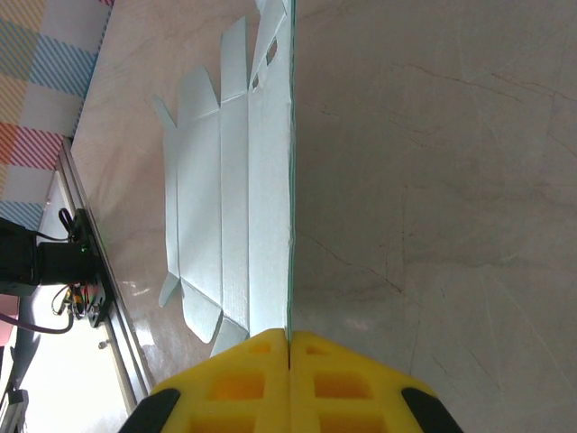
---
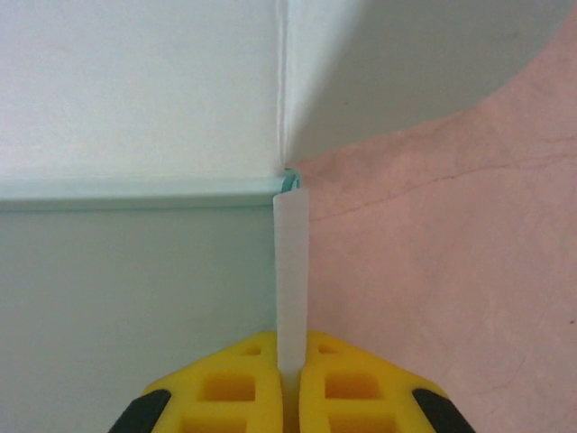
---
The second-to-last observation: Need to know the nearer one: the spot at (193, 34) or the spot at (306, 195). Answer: The spot at (306, 195).
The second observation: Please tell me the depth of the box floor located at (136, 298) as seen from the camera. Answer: 113 millimetres.
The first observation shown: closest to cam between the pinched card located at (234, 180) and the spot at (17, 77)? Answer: The pinched card located at (234, 180).
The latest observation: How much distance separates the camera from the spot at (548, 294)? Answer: 118 millimetres.
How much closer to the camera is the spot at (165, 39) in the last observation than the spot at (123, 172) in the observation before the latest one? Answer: 371 millimetres.
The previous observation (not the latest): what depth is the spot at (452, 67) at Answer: 185 millimetres.
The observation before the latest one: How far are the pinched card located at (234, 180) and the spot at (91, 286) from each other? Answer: 374 millimetres.
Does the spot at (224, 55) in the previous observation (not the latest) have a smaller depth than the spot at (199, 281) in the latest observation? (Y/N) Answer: N.
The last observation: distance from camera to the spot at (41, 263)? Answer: 112 millimetres.
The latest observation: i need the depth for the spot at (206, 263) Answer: 113 millimetres.
